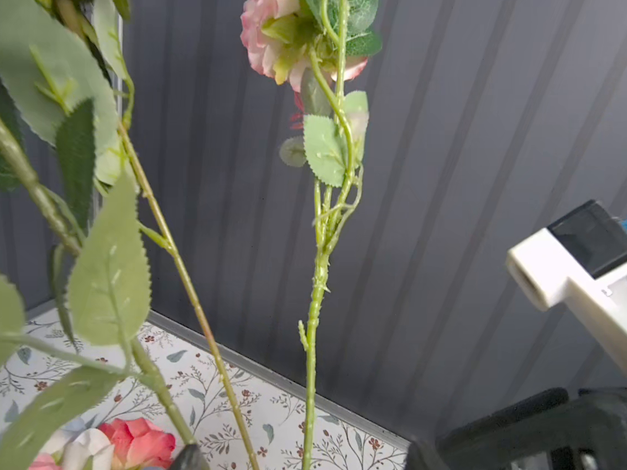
Which side of the photo is the pink rose at (142, 444) not on, left or right?
Answer:
right
If one sentence says the pink rose at (142, 444) is not left of centre and another says the pink rose at (142, 444) is not right of centre, which sentence is wrong, the first or the second?
Answer:
the first
